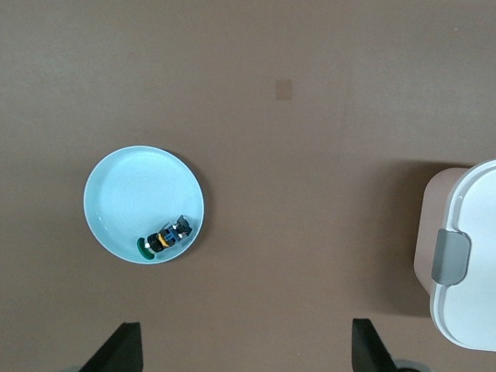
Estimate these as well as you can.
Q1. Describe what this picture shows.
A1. Seen from above, a light blue plate with a small dark toy-like object on it sits on a brown surface, with a white-lidded container with a grey latch at the right and two dark gripper fingers at the bottom edge.

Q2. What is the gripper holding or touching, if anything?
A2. The gripper isn't holding or touching anything.

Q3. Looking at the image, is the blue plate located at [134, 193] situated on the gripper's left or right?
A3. Left.

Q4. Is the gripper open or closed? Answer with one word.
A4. Open

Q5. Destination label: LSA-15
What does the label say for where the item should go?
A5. The label says it should go to LSA-15.

